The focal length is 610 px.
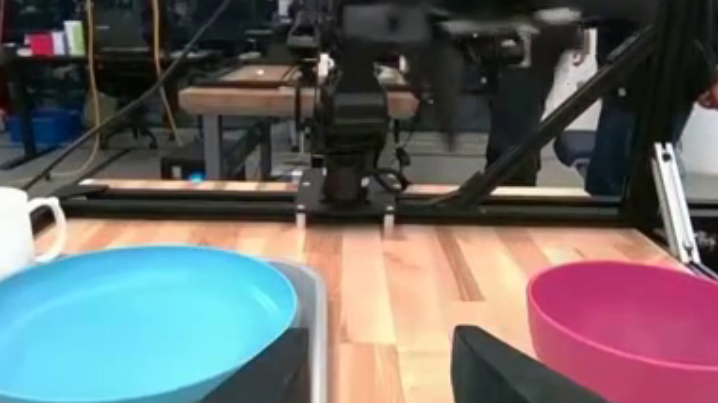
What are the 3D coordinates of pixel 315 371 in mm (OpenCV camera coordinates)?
(-33, 127, 445)

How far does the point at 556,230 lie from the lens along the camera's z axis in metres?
0.81

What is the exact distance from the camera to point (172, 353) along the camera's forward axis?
466mm

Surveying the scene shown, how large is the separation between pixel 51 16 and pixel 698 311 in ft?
15.51

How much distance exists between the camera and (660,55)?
75.9cm

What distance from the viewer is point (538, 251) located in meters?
0.74

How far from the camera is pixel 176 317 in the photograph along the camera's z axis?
520 millimetres

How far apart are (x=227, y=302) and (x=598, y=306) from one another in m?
0.31

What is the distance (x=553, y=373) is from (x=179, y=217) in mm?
782

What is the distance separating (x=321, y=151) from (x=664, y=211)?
42.0cm

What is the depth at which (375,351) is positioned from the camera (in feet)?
1.65

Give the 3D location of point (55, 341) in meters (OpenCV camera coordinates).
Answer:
(-0.243, 0.112, 0.469)

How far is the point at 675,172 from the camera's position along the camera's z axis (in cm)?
76.6

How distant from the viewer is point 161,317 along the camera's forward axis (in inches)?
20.46

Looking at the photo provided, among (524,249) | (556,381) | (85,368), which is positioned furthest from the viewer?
(524,249)

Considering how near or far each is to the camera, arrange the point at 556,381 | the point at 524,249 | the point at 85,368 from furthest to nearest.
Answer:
the point at 524,249, the point at 85,368, the point at 556,381

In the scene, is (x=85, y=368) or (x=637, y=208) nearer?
(x=85, y=368)

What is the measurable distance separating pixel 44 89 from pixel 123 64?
0.66m

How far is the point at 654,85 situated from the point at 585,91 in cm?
8.2

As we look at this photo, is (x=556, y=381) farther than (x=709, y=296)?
No

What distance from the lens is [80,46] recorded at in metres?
3.97

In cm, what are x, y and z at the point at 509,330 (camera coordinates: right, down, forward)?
(13.4, 11.6, 54.3)

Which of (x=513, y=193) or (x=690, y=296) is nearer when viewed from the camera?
(x=690, y=296)
